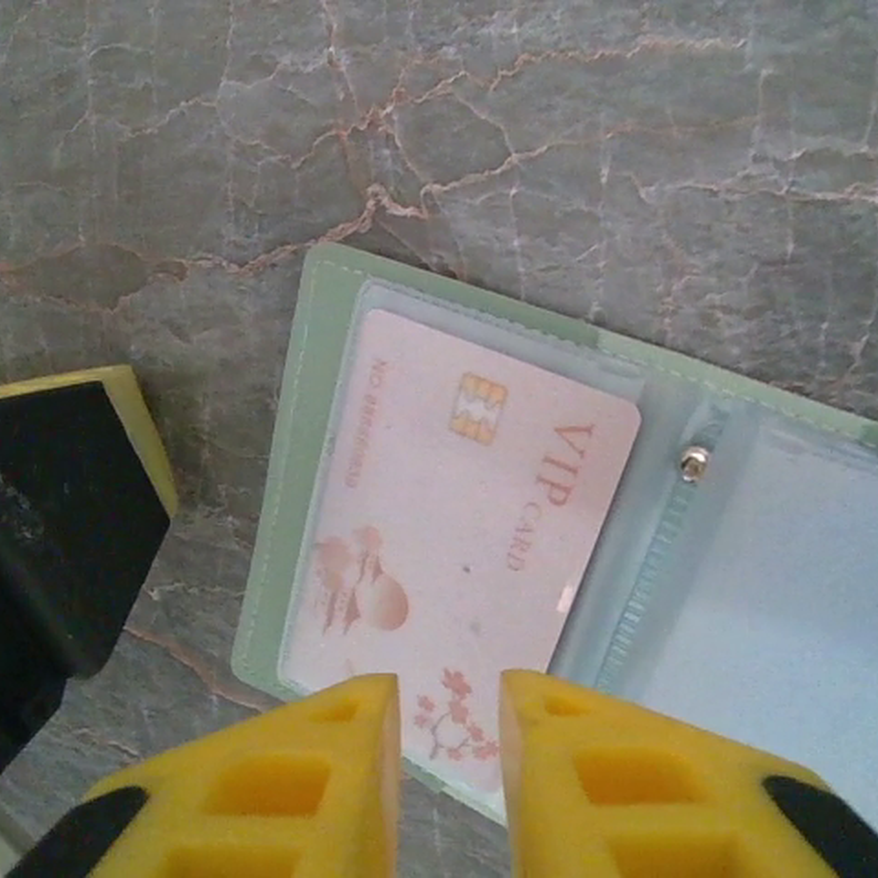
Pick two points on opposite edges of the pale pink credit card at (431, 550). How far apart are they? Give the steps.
Real size ≈ 5.4 cm
Edge pixels: (319, 508), (571, 602)
Size in pixels = sqrt((571 - 319)^2 + (602 - 508)^2) = 269 px
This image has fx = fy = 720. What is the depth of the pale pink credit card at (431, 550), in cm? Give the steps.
Distance from the camera = focal length * real size / size in pixels = 720 * 5.4 / 269 = 14.5 cm
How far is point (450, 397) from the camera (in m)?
0.130
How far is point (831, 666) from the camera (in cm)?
11.5
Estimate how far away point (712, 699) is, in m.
0.123
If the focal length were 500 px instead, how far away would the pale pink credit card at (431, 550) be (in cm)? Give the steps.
Distance from the camera = focal length * real size / size in pixels = 500 * 5.4 / 269 = 10.0 cm
